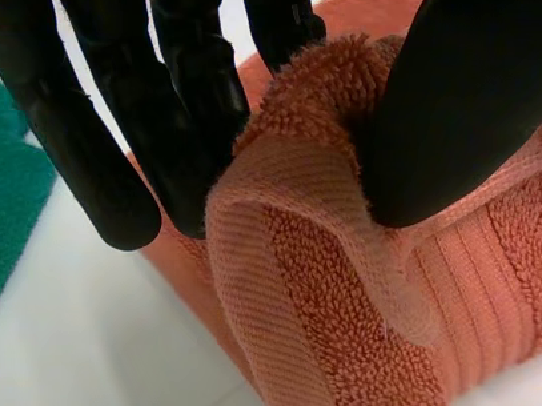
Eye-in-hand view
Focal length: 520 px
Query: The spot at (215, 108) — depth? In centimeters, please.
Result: Estimated at 13.9 centimeters.
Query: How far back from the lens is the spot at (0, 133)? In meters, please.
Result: Looks like 0.318 meters.
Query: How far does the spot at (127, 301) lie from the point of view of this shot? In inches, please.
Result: 9.7 inches.
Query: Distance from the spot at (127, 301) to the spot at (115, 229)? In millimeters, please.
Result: Somewhere around 135 millimeters.
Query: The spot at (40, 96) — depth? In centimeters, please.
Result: That's 11.6 centimeters.
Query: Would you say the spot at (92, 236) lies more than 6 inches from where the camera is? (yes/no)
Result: yes
